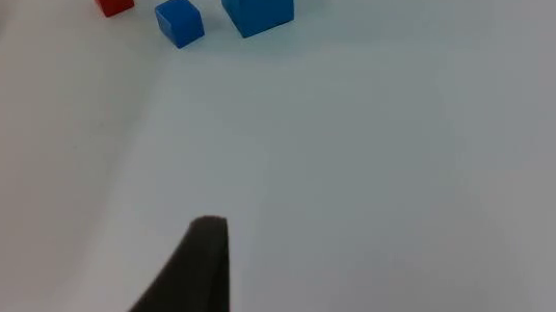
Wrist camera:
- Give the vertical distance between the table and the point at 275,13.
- about 1.5 cm
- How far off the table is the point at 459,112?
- about 0.0 cm
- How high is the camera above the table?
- about 38.6 cm
